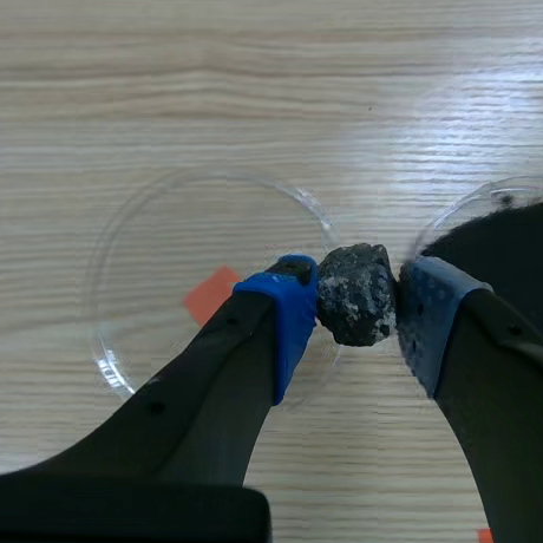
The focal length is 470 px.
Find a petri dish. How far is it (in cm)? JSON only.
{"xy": [193, 224], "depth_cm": 17.2}
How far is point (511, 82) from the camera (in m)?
0.18
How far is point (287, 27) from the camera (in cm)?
17.8
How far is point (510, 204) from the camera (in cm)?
17.3
